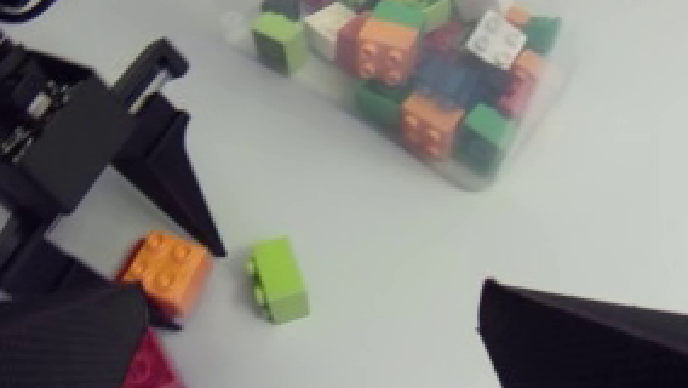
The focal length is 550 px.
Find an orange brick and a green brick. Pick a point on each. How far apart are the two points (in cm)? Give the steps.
Orange brick: at (161, 270), depth ≈ 25.0 cm
Green brick: at (274, 275), depth ≈ 25.5 cm
Gap in the image plane ≈ 5.4 cm
Depth gap = 25.5 - 25.0 = 0.5 cm
Total distance = sqrt(gap in the image plane^2 + depth gap^2) = sqrt(5.4^2 + 0.5^2) = 5.4 cm
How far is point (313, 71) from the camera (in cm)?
34.9
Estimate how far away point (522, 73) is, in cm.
22.6
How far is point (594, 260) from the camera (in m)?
0.28
